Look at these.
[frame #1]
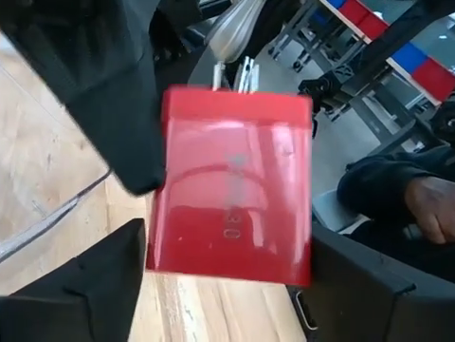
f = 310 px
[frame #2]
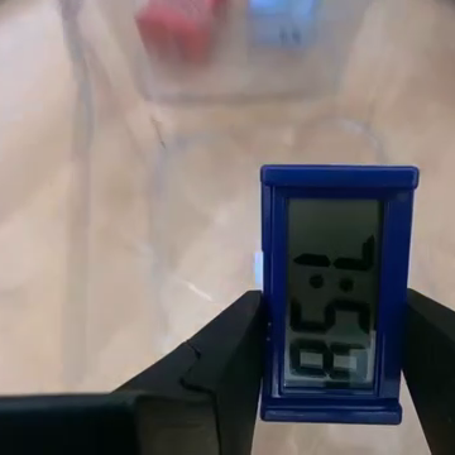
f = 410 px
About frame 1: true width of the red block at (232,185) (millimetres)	43
